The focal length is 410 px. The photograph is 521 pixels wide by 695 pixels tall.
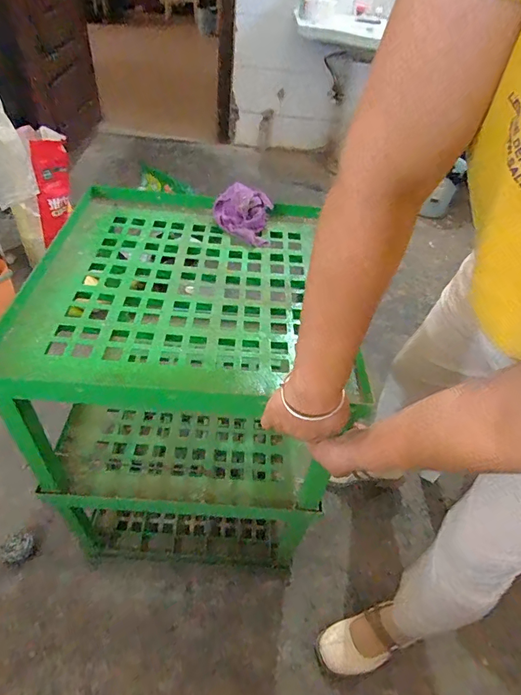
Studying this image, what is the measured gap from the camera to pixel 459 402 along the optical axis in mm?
373

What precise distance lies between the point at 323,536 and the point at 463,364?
2.071 feet

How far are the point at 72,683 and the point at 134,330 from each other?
2.583 ft

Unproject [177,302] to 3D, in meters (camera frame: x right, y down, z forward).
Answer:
(-0.132, -0.072, 0.646)

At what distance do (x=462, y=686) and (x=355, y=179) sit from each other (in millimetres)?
1122

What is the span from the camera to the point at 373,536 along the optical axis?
3.535 feet

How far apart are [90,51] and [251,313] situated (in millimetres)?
2243

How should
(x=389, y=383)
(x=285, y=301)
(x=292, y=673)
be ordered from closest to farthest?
(x=285, y=301) → (x=389, y=383) → (x=292, y=673)

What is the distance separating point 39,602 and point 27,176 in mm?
1279

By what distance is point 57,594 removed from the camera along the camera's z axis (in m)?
0.957

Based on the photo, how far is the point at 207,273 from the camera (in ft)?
2.299

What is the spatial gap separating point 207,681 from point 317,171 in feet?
6.941

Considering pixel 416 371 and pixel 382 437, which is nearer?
pixel 382 437

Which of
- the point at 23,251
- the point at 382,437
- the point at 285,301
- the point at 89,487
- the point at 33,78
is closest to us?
the point at 382,437

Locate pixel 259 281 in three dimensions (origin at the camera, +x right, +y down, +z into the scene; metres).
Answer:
(-0.002, -0.114, 0.701)

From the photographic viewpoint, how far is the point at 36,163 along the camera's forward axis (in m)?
1.344

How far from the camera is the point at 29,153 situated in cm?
133.9

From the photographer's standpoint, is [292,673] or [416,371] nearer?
[416,371]

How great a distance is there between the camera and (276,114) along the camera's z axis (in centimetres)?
233.6

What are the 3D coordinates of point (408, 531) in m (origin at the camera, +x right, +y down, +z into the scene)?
(0.381, 0.472, 1.084)

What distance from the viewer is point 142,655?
34.82 inches

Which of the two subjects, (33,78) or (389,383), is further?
(33,78)

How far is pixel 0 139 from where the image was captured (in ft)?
4.181
